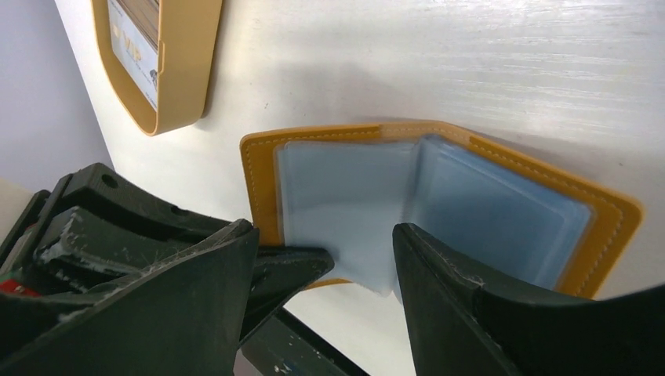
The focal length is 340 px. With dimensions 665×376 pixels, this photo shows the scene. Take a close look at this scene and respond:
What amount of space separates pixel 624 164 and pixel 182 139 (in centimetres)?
33.6

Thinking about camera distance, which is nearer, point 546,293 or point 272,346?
point 546,293

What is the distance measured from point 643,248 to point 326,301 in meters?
0.197

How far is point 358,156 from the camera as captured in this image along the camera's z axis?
14.5 centimetres

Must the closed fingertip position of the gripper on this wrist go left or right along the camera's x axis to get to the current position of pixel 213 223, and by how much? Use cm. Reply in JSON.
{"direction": "left", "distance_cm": 5.7}

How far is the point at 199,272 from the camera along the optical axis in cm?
8.6

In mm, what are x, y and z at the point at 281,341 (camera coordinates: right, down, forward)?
(-50, 160, 348)

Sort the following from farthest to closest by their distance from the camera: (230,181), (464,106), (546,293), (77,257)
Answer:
(230,181)
(464,106)
(77,257)
(546,293)

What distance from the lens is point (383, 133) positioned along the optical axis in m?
0.152

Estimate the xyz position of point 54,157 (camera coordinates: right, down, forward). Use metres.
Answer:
(-0.459, -0.049, 0.558)

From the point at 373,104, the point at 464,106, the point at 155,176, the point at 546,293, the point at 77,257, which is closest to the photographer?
the point at 546,293

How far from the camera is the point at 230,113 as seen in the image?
25.8 centimetres

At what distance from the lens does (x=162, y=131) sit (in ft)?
0.852

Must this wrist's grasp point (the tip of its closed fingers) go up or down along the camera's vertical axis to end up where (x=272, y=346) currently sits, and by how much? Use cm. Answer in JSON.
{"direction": "down", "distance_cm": 15.6}

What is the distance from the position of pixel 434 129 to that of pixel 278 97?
10.7cm

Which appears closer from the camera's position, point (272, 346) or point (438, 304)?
point (438, 304)

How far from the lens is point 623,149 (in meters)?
0.106

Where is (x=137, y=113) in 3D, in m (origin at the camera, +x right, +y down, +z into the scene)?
(-0.158, -0.060, 0.277)

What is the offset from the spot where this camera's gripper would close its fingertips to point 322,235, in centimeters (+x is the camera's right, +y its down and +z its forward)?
(-0.1, 0.7, 2.5)

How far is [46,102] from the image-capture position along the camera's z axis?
0.530m

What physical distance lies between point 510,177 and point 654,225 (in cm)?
4.5

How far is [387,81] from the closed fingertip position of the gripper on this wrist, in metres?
0.073

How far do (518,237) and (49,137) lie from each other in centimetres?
68.4

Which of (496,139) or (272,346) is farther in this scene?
(272,346)

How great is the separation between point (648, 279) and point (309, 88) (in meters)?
0.167

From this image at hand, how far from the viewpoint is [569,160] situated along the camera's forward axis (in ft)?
0.385

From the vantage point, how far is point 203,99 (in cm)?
26.3
